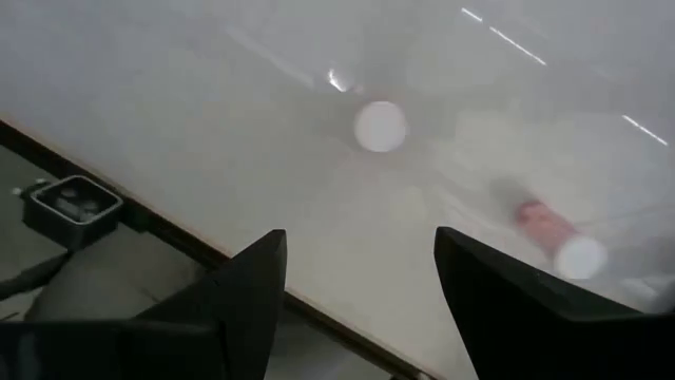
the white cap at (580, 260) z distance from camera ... 190 mm
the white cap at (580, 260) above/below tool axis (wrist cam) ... Down 48 mm
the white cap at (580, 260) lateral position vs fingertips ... Right 126 mm
